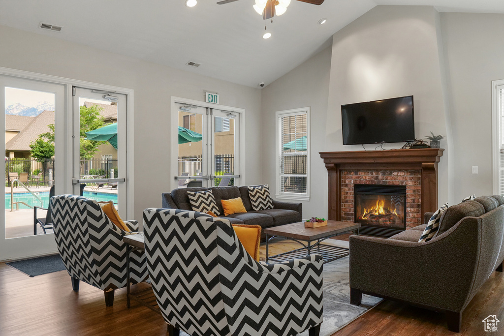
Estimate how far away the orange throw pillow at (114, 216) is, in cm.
307.2
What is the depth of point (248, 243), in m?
1.964
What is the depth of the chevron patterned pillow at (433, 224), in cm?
261.9
